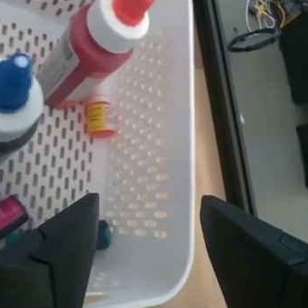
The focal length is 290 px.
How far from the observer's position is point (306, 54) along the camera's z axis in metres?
2.095

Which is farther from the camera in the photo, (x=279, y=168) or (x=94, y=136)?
(x=279, y=168)

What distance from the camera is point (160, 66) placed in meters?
0.193

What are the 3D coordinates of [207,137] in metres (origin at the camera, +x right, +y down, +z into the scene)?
(0.054, -0.016, 0.304)

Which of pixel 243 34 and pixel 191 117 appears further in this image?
pixel 243 34

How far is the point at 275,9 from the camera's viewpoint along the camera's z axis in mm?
2191

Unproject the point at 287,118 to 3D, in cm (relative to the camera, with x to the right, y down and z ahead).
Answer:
(93.7, -25.0, 211.0)

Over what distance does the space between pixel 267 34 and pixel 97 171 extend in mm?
1905

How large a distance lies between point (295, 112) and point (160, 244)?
228.4 cm

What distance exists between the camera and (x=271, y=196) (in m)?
1.852

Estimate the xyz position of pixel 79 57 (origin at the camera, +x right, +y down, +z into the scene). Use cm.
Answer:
(-3.9, -5.0, 14.6)

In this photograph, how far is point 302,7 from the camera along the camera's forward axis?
2.127m

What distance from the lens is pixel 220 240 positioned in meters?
0.090

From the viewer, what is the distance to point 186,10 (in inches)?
7.17

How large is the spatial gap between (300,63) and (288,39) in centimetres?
19.5

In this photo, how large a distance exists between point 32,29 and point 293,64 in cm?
232.3

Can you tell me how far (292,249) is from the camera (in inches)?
2.63

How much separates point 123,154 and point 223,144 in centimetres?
14.1

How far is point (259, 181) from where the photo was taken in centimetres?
180.2

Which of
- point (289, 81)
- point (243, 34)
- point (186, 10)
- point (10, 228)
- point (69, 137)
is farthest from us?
point (289, 81)

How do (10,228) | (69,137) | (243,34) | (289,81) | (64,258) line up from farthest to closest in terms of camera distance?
(289,81) > (243,34) > (69,137) > (10,228) > (64,258)

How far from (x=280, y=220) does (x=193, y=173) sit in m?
1.908

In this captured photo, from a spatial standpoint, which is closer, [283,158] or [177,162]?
[177,162]
